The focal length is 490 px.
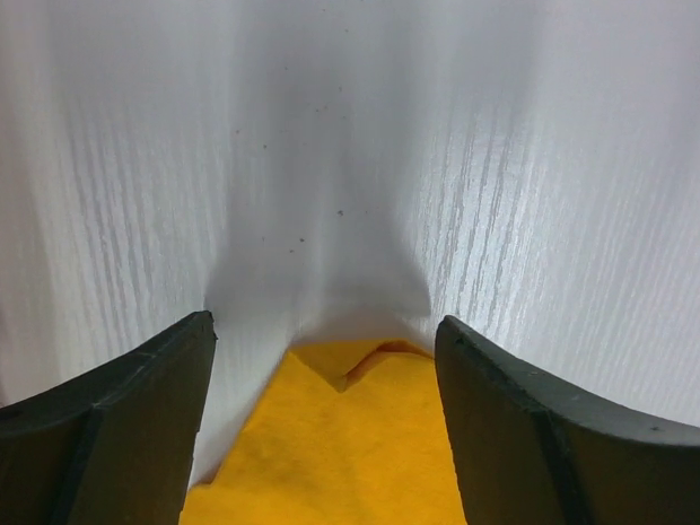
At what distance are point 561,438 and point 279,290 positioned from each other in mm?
95

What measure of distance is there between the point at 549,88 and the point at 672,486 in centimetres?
11.1

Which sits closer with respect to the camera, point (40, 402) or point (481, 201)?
point (40, 402)

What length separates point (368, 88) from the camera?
13.0 cm

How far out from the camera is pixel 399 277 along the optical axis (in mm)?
152

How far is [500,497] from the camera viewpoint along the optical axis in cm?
9.6

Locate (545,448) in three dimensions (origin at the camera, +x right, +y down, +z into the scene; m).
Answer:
(0.030, 0.029, 0.077)

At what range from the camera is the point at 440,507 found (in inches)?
7.39

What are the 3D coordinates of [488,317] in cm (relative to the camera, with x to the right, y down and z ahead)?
(4.4, 1.8, 16.0)

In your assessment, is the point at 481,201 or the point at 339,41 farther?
the point at 481,201

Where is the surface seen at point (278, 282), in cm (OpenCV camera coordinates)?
(-2.2, 0.6, 14.8)

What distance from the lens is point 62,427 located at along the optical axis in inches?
2.56

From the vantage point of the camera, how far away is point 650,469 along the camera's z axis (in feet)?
0.17

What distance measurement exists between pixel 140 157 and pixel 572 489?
12.3 cm

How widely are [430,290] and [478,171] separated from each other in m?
0.04

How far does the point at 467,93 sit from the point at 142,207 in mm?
95

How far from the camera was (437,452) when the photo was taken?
178 millimetres

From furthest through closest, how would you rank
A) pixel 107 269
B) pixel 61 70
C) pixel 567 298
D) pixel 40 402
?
pixel 567 298, pixel 107 269, pixel 61 70, pixel 40 402

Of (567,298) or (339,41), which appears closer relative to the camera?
(339,41)

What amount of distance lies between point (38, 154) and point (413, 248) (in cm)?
10.9

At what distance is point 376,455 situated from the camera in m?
0.18

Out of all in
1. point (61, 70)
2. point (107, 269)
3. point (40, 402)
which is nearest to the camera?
point (40, 402)

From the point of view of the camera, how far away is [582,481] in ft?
0.22
